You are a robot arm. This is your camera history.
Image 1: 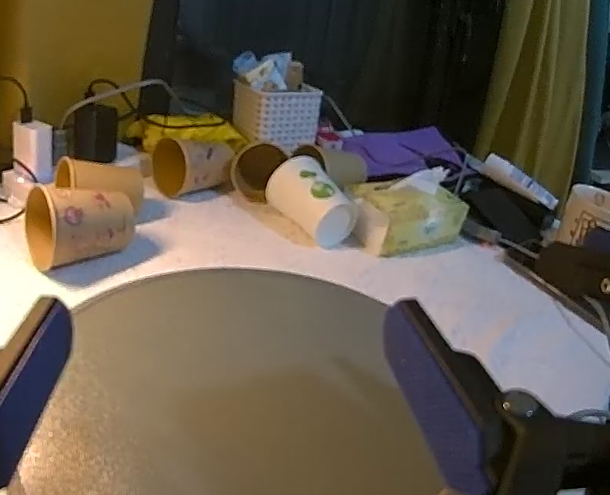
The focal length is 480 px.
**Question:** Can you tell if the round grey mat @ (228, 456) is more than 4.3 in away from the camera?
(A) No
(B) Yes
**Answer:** B

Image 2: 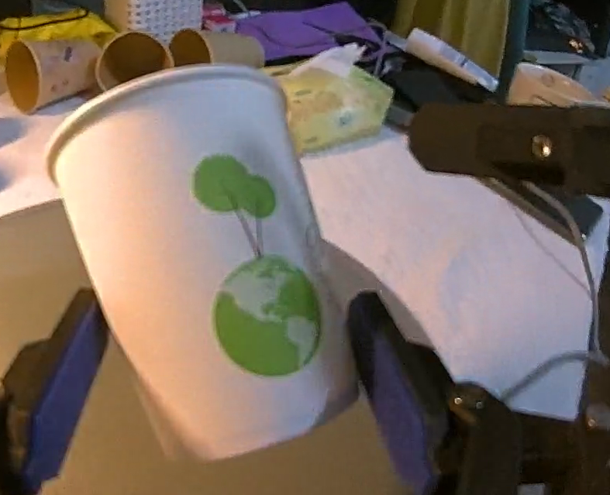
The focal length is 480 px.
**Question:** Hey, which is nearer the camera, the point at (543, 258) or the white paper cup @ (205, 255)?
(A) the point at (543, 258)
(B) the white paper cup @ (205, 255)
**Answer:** B

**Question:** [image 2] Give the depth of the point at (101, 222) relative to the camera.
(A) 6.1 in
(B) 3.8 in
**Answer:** B

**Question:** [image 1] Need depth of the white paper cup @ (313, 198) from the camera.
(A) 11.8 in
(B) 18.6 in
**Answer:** B

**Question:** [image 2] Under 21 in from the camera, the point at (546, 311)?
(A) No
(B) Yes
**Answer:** B

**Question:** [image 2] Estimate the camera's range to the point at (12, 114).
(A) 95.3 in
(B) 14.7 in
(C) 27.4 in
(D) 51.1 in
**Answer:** B

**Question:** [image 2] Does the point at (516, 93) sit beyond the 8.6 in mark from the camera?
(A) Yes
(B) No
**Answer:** A

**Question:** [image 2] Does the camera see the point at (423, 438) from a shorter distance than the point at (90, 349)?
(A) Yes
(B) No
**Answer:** A

